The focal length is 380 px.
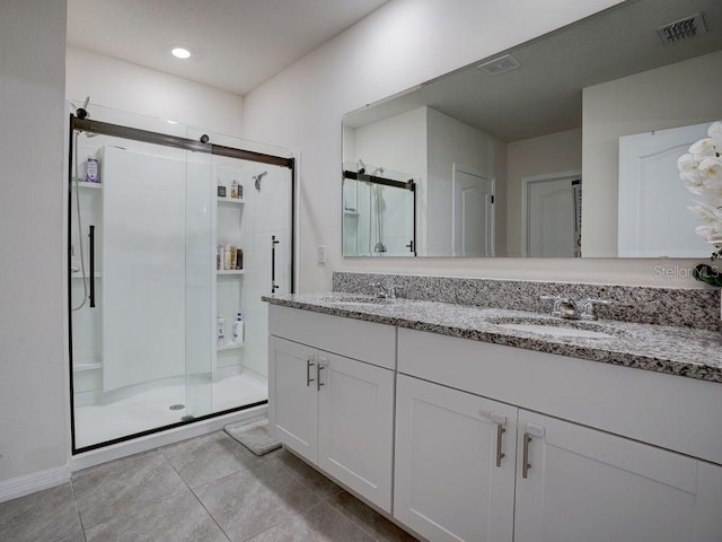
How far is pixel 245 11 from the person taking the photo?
7.27 ft

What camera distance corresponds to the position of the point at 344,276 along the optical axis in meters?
2.38

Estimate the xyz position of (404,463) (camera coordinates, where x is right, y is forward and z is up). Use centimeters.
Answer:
(15, 133, -66)

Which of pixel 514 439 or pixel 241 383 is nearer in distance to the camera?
pixel 514 439

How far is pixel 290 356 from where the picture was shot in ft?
6.08

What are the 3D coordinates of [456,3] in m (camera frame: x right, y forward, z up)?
(0.44, 1.78, 1.24)

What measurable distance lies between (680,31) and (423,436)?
1550 millimetres

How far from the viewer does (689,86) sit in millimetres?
1221

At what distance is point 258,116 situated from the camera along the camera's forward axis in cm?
321

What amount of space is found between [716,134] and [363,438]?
1404 mm

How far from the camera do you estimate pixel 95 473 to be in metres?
1.85

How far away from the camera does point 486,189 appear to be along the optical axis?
174 cm

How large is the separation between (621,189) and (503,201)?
1.45ft

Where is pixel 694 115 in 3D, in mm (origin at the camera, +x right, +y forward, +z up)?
(1046, 1207, 487)

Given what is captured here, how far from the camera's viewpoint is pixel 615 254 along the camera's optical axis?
1.37 metres

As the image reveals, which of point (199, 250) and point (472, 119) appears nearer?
point (472, 119)

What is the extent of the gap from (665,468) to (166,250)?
109 inches

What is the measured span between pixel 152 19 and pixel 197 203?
110 cm

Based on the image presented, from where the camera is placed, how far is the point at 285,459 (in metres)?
2.01

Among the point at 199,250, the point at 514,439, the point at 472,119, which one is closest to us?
the point at 514,439

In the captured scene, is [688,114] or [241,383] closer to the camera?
[688,114]

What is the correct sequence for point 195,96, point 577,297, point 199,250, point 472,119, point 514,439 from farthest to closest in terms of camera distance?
1. point 195,96
2. point 199,250
3. point 472,119
4. point 577,297
5. point 514,439

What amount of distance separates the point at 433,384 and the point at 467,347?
184 mm
